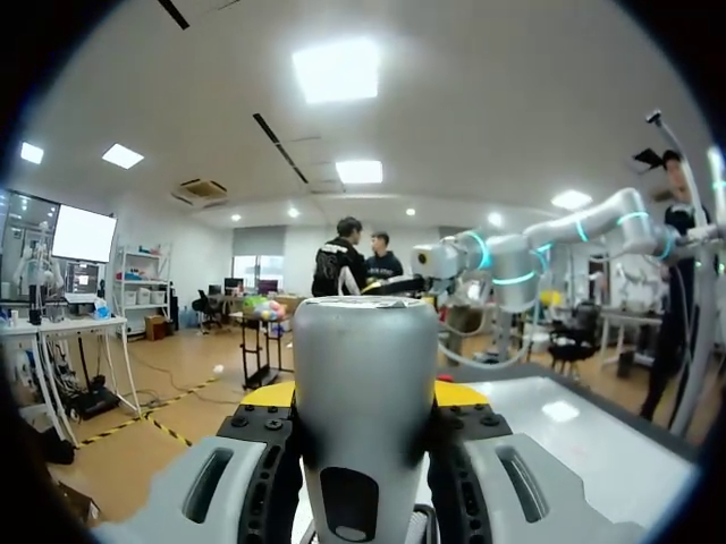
What depth does the camera see the spot at pixel (505, 273) at?
[A] 2.7 feet
[B] 1.6 feet
Answer: B
The spot at pixel (305, 245) and the spot at pixel (264, 95): which is further from the camera?
[A] the spot at pixel (264, 95)
[B] the spot at pixel (305, 245)
Answer: B
Between the spot at pixel (537, 169) and the spot at pixel (447, 178), how much farther out is the latter?
[A] 1.4 feet
[B] 2.5 feet
Answer: B
Which is nearest the camera out of the spot at pixel (429, 285) and the spot at pixel (507, 112)?
[A] the spot at pixel (507, 112)
[B] the spot at pixel (429, 285)
Answer: B
